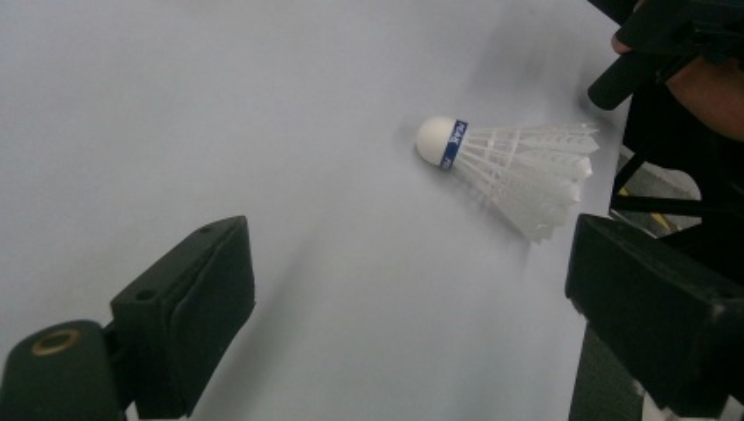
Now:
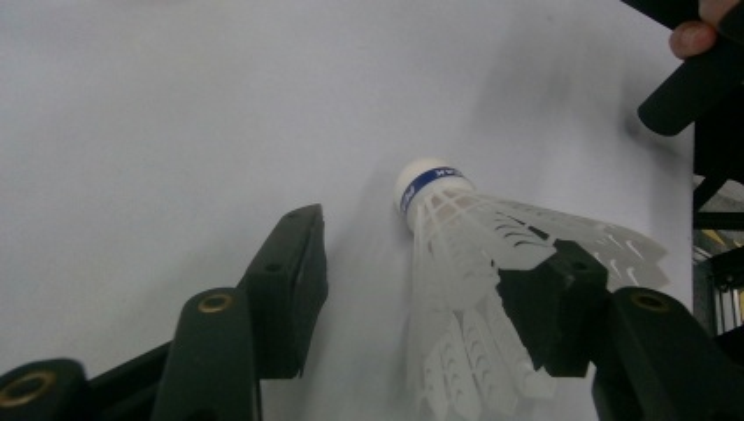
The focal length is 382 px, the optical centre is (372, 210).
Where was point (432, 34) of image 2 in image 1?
[441, 18]
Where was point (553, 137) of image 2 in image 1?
[525, 104]
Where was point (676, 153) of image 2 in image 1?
[612, 125]
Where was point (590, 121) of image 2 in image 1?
[553, 95]
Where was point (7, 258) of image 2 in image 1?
[181, 145]
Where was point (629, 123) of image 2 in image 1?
[581, 99]
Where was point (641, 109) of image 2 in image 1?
[590, 89]
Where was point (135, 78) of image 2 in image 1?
[237, 34]
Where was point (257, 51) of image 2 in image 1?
[317, 21]
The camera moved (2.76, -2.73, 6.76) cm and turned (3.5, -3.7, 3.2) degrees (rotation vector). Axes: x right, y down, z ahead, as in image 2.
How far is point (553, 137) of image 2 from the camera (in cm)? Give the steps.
Match in image 1: (525, 104)
Lens distortion: small
Without the rotation = (525, 104) rotated by (-3.5, 3.7, -3.2) degrees = (546, 117)
Parallax in y = 117 - 137 = -20 px
Pixels from centre = 117 - 210 = -93 px
Depth = (focal length * move down - pixels from centre * move ahead) / parallax = (382 * (-2.73) - (-93) * 6.76) / (-20) = (-1042.86 - (-628.68)) / (-20) = -414.18 / (-20) = 20.7 cm
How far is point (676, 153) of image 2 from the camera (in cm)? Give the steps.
Match in image 1: (612, 125)
Lens distortion: small
Without the rotation = (612, 125) rotated by (-3.5, 3.7, -3.2) degrees = (640, 132)
Parallax in x = 640 - 676 = -36 px
Pixels from centre = 640 - 372 = 268 px
Depth = (focal length * move right - pixels from centre * move ahead) / parallax = (382 * 2.76 - 268 * 6.76) / (-36) = (1054.32 - 1811.68) / (-36) = -757.36 / (-36) = 21.0 cm
